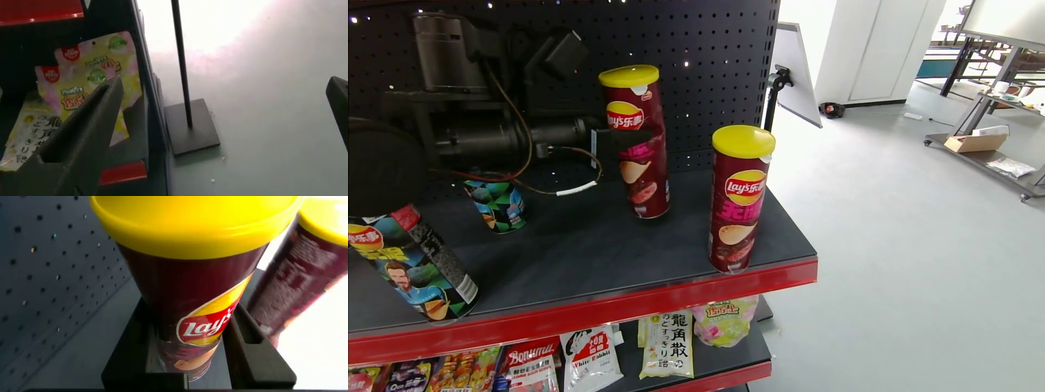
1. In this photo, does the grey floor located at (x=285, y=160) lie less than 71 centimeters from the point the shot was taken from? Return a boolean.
false
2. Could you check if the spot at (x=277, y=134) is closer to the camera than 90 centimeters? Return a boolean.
false
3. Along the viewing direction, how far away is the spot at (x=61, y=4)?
~32.7 centimeters
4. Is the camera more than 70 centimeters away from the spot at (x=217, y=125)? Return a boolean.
true
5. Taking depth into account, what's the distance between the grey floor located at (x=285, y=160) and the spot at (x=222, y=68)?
~65.1 centimeters
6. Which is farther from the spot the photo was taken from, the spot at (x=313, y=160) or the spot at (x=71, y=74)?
the spot at (x=313, y=160)
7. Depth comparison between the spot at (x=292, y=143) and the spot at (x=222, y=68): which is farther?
the spot at (x=222, y=68)
